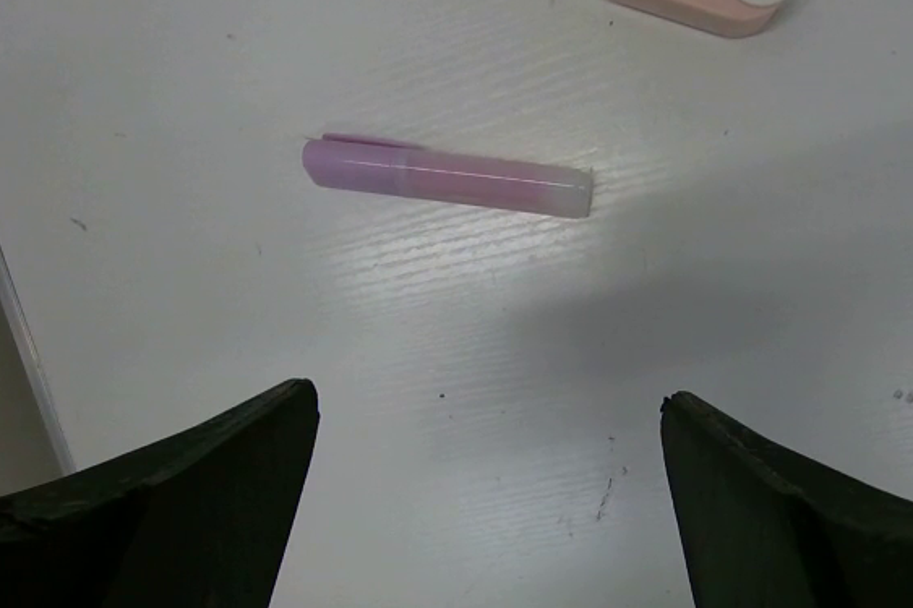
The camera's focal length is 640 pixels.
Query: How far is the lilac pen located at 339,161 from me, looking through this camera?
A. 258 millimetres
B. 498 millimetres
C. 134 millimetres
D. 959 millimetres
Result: A
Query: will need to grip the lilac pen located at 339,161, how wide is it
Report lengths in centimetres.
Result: 1.9 centimetres
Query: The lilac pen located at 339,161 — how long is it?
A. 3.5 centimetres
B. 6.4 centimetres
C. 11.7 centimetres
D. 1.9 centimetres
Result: C
